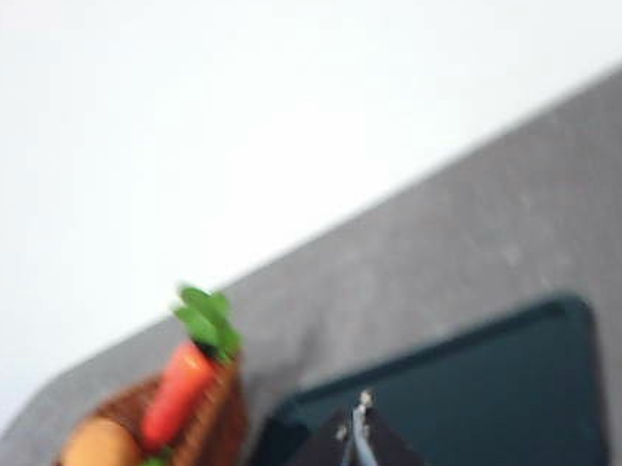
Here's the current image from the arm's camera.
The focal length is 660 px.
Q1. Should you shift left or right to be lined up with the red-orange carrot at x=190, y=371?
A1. Left.

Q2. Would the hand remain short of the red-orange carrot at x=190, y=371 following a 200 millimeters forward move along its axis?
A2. Yep.

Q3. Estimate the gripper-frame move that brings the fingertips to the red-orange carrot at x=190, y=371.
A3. 130 millimeters left, 174 millimeters down and 356 millimeters forward.

